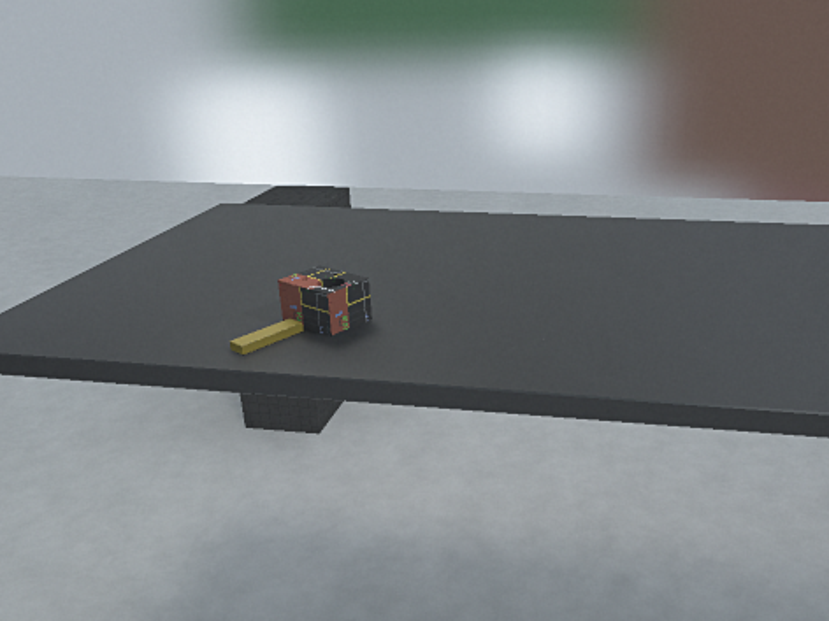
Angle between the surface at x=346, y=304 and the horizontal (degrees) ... 90 degrees
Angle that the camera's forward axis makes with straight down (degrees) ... 69 degrees
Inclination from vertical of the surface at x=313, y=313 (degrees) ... 0 degrees
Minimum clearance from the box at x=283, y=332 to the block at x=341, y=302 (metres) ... 0.007 m
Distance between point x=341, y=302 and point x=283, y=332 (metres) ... 0.081 m
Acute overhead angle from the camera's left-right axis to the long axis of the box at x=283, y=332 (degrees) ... 47 degrees
